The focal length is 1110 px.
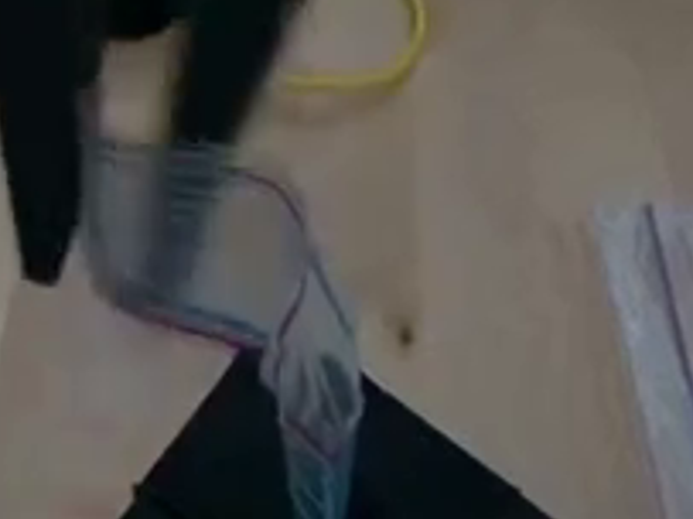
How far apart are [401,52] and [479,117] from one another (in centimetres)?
4.4

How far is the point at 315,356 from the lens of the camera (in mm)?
100

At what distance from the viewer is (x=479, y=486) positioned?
0.249 ft

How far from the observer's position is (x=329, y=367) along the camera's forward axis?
99mm

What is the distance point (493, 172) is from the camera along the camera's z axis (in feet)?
1.298

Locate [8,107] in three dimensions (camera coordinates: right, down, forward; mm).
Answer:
(-38, -17, 120)

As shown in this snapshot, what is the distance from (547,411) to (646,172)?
109 millimetres

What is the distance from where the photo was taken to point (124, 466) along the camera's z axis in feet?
1.019

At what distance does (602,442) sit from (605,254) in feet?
0.232

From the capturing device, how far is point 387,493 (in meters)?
0.074

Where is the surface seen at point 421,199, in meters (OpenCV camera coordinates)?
(0.024, -0.021, 0.385)

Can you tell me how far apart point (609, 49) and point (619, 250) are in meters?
0.102

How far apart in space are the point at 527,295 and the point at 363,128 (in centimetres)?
8.7

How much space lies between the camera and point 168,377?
331 mm

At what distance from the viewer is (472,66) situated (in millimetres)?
430

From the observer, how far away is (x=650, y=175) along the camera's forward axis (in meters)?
0.401

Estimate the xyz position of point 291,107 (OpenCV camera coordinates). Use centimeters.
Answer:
(-2.2, -5.6, 40.8)

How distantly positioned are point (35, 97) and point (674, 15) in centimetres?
38.4
